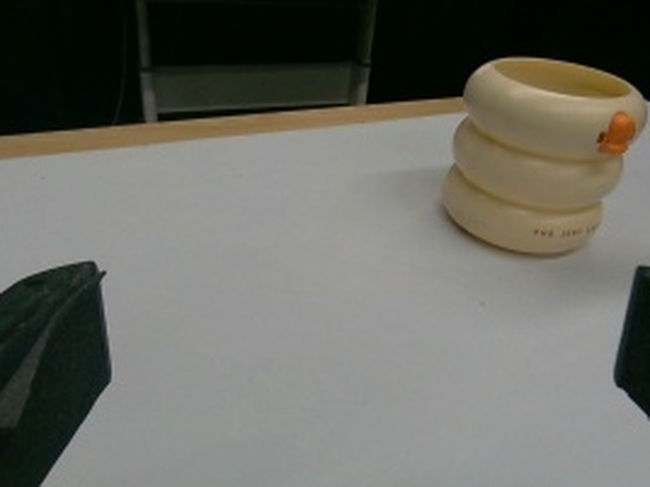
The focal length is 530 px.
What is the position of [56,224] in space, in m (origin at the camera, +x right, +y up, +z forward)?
(-0.164, 0.012, 0.317)

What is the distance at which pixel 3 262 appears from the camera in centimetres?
28.1

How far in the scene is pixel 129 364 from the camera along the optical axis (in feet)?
0.75

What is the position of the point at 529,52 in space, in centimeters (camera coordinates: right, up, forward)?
(56.9, 53.4, 149.2)

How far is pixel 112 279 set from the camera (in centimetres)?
27.9

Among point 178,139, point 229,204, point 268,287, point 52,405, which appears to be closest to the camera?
point 52,405

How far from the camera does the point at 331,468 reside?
0.20 m

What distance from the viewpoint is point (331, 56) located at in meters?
1.85

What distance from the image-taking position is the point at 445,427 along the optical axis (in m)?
0.22

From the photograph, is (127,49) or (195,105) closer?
(127,49)

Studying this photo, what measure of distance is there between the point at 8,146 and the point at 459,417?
42.0cm

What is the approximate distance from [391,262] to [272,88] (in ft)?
5.33

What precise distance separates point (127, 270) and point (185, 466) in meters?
0.13

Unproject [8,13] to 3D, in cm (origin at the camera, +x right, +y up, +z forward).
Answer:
(-83.6, 60.8, 137.3)

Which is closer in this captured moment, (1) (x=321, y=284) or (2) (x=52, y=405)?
(2) (x=52, y=405)

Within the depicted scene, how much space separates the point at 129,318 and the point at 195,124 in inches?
12.22

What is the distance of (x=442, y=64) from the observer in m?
2.12

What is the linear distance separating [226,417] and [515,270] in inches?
7.77

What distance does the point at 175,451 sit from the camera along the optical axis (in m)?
0.20

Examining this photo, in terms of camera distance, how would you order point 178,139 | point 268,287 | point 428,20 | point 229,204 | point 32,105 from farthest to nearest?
point 428,20, point 32,105, point 178,139, point 229,204, point 268,287

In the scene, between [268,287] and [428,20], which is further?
[428,20]

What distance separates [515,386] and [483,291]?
2.76 inches

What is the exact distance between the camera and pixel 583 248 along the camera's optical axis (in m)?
0.35
